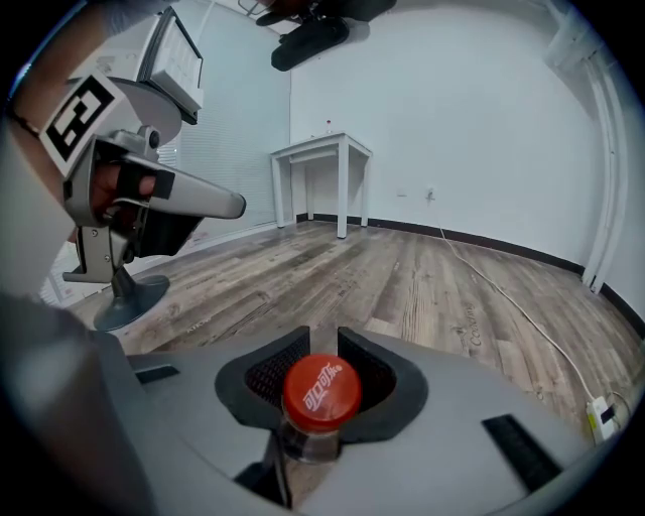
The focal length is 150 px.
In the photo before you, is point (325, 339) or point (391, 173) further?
point (391, 173)

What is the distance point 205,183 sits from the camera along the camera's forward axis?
0.304 feet

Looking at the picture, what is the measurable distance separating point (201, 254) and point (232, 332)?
2.593ft

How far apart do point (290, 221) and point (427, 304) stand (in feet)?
5.005

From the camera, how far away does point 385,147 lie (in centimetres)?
117.3

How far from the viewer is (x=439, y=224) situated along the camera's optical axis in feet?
3.777

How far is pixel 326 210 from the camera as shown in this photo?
5.740 ft

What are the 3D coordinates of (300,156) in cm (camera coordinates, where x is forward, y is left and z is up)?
(113.2, 20.7, 80.9)

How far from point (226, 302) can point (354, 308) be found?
0.424m

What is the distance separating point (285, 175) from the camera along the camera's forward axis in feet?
4.764

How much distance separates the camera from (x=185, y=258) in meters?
0.778

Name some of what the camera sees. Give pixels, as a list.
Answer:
- soda bottle [319, 398]

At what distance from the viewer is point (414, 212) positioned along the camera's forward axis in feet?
4.085

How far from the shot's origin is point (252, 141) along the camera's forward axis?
42.82 inches

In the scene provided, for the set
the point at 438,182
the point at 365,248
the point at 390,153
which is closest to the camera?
the point at 365,248

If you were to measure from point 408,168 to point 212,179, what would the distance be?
1615 millimetres

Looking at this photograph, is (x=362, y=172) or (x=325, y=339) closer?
(x=325, y=339)

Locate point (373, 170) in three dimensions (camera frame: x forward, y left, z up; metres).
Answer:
(1.314, -0.455, 0.794)
